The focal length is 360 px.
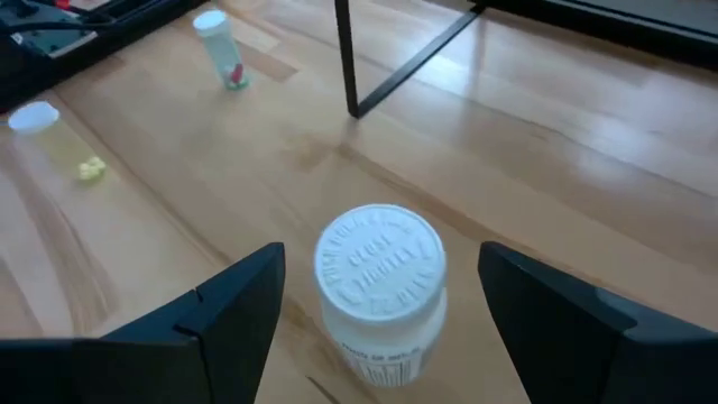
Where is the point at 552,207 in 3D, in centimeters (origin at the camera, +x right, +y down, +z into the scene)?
(12.3, 0.4, 22.7)

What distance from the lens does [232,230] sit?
0.24 m

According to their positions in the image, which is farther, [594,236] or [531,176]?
[531,176]

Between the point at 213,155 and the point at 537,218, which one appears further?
the point at 213,155

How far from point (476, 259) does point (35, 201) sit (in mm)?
328

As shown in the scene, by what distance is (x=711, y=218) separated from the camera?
211 millimetres

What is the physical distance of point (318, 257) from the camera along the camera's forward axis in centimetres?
12.0

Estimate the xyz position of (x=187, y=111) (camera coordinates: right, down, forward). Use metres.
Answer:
(-0.149, -0.078, 0.321)

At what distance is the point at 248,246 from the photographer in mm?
235

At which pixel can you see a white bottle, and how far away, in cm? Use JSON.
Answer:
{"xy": [381, 286], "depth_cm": 11.3}

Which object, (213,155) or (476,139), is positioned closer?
(476,139)

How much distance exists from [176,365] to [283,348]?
0.16 meters

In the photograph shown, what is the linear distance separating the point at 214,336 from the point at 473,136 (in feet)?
0.80

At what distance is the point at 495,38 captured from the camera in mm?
333

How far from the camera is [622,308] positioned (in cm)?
6.7

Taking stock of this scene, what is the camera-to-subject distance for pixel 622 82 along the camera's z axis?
0.928 ft

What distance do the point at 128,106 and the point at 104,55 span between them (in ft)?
0.34

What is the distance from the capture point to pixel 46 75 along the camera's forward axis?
36.0 cm
